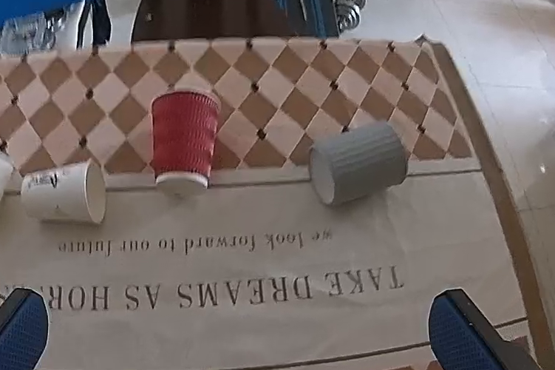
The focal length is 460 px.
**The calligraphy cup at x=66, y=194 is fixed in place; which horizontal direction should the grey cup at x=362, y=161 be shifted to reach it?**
left

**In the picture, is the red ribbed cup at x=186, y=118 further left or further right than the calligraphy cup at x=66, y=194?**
right

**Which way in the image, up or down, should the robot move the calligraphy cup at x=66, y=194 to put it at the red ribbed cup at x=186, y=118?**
up

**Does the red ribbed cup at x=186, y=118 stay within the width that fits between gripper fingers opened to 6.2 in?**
Yes.

